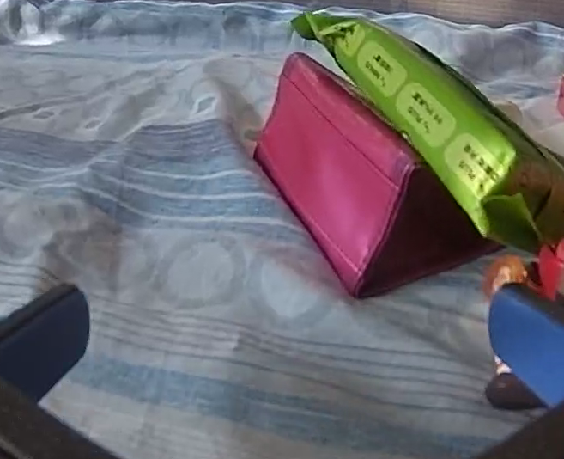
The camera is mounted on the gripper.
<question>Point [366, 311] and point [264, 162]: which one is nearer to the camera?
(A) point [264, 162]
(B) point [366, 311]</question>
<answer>B</answer>
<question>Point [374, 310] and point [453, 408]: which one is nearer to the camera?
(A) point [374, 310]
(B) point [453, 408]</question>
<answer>B</answer>
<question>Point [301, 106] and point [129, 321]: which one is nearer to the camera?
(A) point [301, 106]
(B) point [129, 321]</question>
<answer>B</answer>
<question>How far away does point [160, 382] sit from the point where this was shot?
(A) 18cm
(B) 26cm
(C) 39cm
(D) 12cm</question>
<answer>A</answer>
